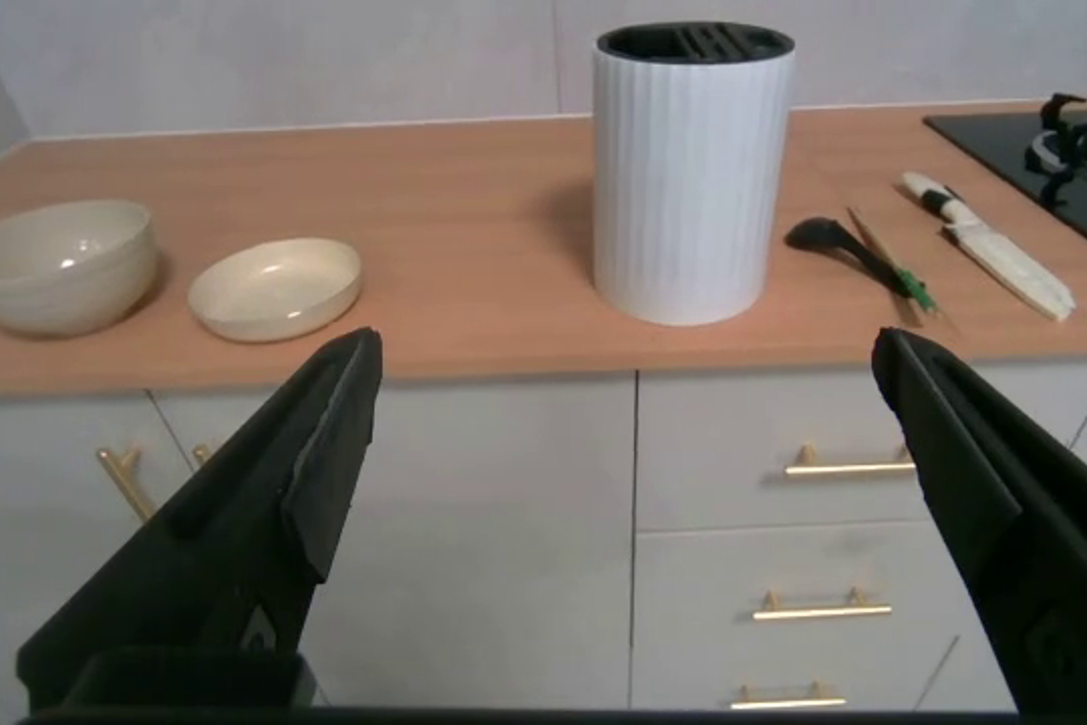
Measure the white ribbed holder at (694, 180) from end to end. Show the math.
Real size ≈ 15.7 cm
Opposite edges: (694, 65), (694, 323)
Size in the image = 323 - 65 = 258 px
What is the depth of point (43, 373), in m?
0.42
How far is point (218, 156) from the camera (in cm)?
75.9
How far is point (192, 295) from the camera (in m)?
0.46
